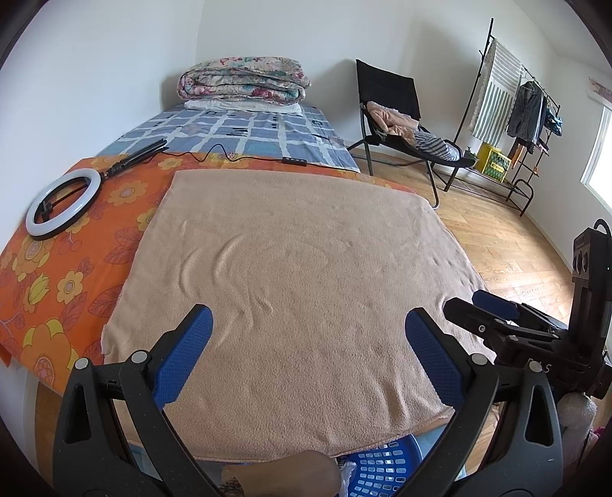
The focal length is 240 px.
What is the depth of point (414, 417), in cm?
20.3
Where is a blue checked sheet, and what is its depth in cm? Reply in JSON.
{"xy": [245, 129], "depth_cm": 86.0}
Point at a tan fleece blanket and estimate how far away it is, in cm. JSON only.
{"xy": [298, 275], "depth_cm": 33.2}
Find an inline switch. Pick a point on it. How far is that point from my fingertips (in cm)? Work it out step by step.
Where the fingertips would meet: pixel (306, 302), depth ≈ 13.1 cm
Inline switch: pixel (293, 161), depth ≈ 61.5 cm
Forward = object depth − fingertip depth = 61.5 − 13.1 = 48.4 cm
Right of the fingertips ≈ -3.4 cm
Down from the fingertips ≈ -25.1 cm
Total distance = √(forward² + right² + down²) = √(48.4² + (-3.4)² + (-25.1)²) = 54.6 cm
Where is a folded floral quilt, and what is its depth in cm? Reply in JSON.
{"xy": [245, 81], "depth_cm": 102.6}
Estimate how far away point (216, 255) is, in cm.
32.6
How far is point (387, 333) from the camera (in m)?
0.285
